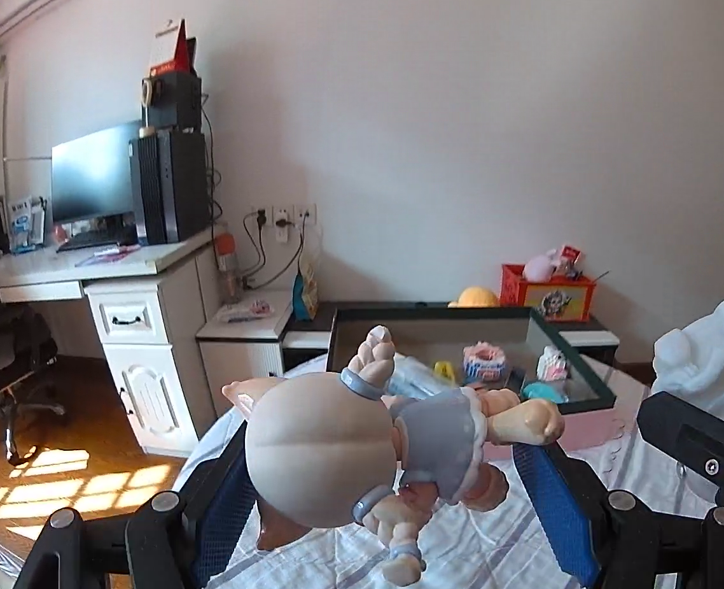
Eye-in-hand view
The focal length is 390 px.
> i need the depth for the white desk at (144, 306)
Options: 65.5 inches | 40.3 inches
40.3 inches
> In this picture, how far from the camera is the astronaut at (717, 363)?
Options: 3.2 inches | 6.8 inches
3.2 inches
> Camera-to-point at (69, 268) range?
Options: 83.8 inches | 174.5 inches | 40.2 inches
40.2 inches
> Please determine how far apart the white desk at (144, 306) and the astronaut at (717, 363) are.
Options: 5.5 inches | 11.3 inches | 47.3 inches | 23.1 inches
47.3 inches
